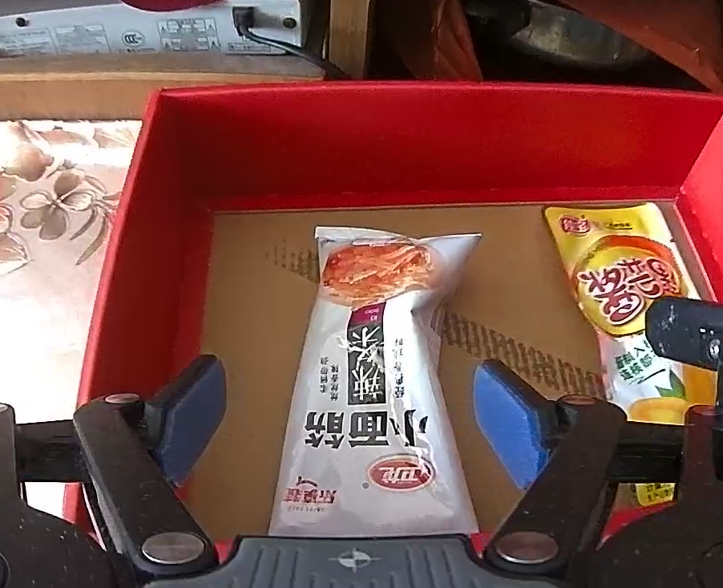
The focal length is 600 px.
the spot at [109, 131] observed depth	299 mm
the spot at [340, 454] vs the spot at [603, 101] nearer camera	the spot at [340, 454]
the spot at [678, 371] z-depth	228 mm
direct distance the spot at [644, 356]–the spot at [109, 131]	290 mm
